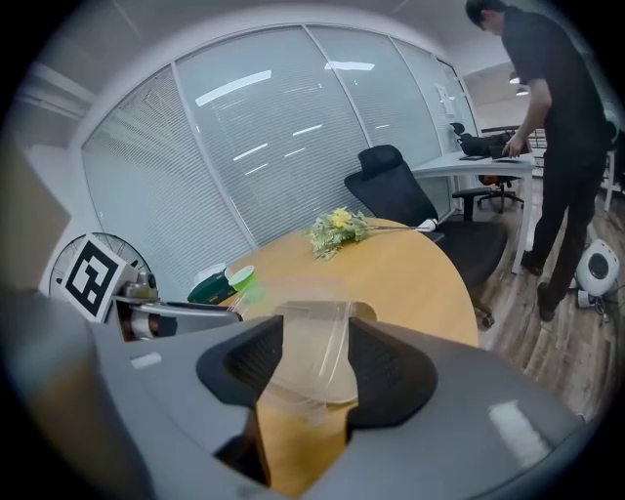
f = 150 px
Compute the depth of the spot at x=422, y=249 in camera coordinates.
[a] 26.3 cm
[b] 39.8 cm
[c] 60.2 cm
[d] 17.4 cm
a
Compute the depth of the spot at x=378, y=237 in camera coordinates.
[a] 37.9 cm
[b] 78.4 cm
a
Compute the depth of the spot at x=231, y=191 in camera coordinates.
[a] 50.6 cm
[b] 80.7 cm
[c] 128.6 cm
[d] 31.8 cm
b
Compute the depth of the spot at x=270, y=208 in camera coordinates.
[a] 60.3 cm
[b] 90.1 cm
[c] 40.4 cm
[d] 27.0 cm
b
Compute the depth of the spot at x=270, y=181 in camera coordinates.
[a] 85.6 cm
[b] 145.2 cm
a
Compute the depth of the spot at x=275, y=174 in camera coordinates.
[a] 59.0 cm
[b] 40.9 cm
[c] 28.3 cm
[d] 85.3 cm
d
